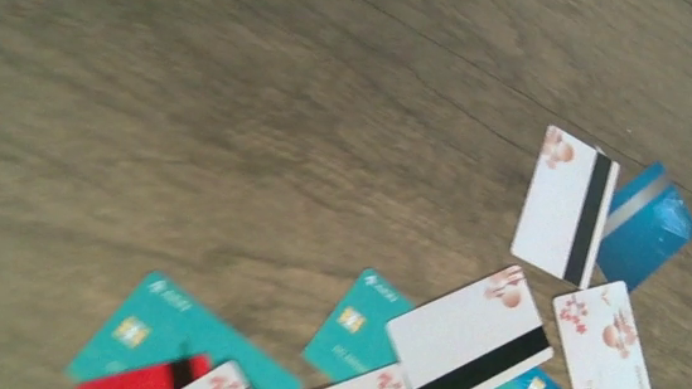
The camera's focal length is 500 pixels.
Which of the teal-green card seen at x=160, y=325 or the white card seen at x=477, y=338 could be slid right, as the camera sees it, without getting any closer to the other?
the white card
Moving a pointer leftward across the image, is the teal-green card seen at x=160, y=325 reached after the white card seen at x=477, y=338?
yes
